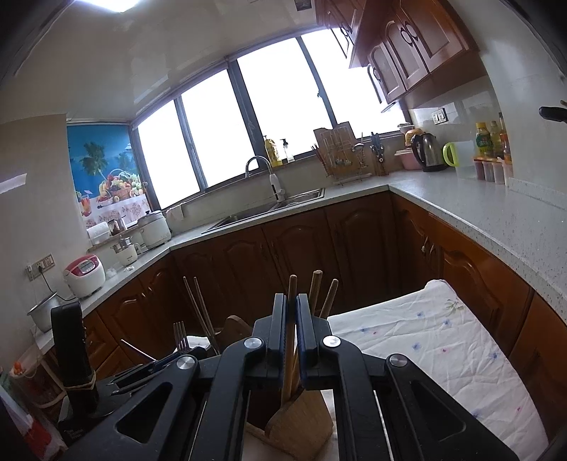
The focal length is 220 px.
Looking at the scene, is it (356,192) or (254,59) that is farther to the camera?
(254,59)

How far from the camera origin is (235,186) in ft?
5.73

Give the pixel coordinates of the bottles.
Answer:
[487, 142]

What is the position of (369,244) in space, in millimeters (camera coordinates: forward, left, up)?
(1138, -450, -10)

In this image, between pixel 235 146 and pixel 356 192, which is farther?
pixel 235 146

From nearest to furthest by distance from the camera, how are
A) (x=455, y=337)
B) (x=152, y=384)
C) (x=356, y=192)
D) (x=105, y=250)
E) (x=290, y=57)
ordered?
(x=152, y=384)
(x=455, y=337)
(x=356, y=192)
(x=105, y=250)
(x=290, y=57)

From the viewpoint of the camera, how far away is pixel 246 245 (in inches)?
49.73

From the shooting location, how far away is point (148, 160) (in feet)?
6.40

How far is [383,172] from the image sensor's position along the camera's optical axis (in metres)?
1.31

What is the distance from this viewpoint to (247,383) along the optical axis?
0.06 metres

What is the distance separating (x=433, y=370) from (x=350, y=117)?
1.83 m

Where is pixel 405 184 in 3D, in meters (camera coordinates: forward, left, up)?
(0.873, -0.543, 0.270)

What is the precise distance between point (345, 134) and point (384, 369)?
5.054 ft

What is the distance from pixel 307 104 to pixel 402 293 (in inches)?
63.79

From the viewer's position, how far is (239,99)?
161.7cm

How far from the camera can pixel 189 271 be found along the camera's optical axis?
1.41 meters

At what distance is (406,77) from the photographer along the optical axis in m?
0.74

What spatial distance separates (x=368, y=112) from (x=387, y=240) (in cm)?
114.1
